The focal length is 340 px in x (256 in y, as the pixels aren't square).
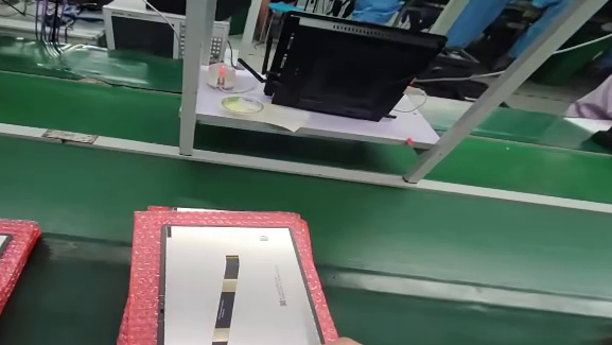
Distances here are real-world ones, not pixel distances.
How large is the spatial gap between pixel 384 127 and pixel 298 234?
1.477 ft

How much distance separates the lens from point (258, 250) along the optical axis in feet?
1.154

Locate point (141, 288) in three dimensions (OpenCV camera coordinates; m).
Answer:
(-0.150, 0.139, 0.270)

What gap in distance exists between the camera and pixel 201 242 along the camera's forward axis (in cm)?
33.7

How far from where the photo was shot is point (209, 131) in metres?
0.821

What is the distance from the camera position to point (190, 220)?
360 millimetres

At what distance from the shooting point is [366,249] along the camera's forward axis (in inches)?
25.75

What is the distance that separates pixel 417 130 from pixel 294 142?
255 millimetres

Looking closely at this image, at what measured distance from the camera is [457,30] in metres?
3.987

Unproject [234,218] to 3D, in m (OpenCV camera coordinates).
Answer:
(-0.080, 0.068, 0.384)

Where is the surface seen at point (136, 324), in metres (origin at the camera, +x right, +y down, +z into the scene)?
(-0.144, 0.172, 0.241)

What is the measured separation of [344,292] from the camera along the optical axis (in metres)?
0.470

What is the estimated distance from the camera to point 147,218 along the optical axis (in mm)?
346

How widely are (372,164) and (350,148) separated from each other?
0.252 ft

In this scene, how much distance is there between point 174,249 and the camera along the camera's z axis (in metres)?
0.319

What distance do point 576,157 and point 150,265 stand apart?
4.791ft
